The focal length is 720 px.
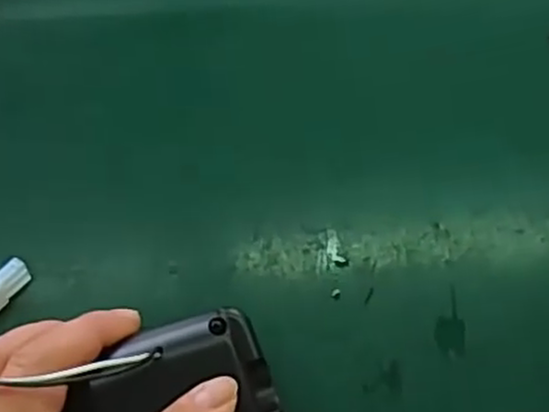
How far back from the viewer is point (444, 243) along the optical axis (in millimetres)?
310

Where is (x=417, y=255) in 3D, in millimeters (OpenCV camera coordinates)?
(59, 20, 307)

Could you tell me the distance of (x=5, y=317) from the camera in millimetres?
284

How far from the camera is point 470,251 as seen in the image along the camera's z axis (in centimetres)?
30.9

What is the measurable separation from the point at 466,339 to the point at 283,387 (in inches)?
2.97

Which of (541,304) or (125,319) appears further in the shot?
(541,304)

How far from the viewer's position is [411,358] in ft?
0.955

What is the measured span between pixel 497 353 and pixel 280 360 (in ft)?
0.283

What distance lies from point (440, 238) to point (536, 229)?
0.042 metres

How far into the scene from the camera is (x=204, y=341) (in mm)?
260

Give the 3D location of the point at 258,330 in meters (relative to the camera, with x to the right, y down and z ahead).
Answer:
(-0.006, 0.048, 0.289)

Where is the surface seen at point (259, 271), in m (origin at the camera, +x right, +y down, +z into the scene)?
(-0.006, 0.027, 0.299)

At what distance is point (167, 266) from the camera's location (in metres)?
0.296

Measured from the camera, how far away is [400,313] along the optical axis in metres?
0.297

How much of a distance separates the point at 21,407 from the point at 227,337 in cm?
7.2

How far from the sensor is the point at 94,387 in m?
0.249

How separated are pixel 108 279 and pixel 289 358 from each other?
0.259 ft

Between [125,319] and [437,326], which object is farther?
[437,326]

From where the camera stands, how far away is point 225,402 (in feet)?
0.802

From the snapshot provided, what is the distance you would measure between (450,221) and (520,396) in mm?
73
